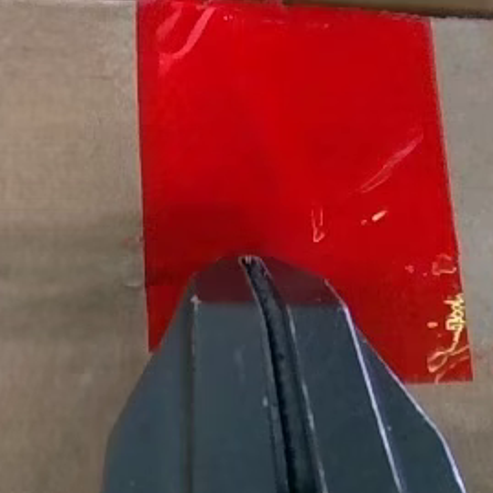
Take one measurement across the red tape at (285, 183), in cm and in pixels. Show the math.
Real size ~ 5.1 cm
Edges: (143, 190), (448, 176)
Size in the image = sqrt((448 - 143)**2 + (190 - 176)**2) = 305 px
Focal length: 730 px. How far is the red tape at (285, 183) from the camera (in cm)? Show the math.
Depth = focal length * real size / size in the image = 730 * 5.1 / 305 = 12.2 cm
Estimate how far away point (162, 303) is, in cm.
10.4
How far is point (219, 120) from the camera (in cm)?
11.3
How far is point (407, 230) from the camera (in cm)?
11.5
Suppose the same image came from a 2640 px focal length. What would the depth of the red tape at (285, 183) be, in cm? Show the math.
Depth = focal length * real size / size in the image = 2640 * 5.1 / 305 = 44.1 cm
